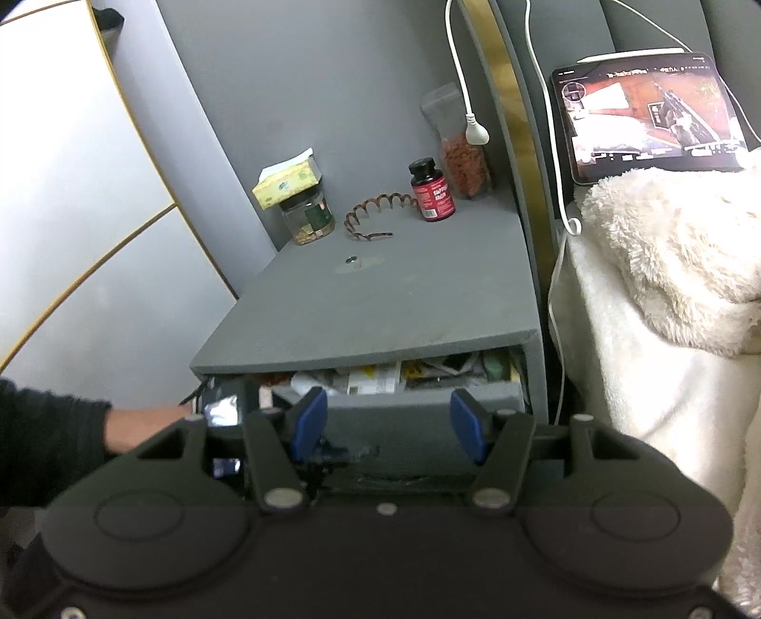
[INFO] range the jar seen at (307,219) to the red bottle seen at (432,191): 27.7 centimeters
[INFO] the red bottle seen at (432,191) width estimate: 5.2 centimeters
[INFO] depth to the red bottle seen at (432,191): 50.3 centimeters
